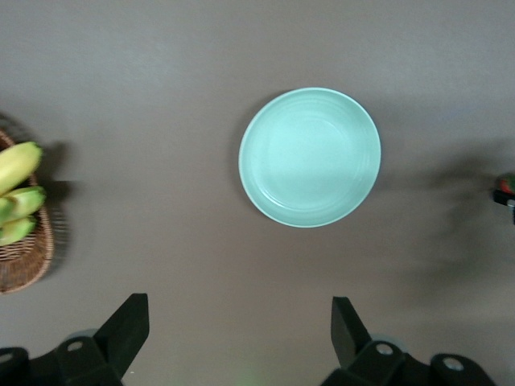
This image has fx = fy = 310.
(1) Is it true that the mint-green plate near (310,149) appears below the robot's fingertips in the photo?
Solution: no
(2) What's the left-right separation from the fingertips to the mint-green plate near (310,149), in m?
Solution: 0.082 metres right
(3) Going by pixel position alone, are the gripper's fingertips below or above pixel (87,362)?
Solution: above
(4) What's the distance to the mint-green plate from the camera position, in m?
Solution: 0.452 metres
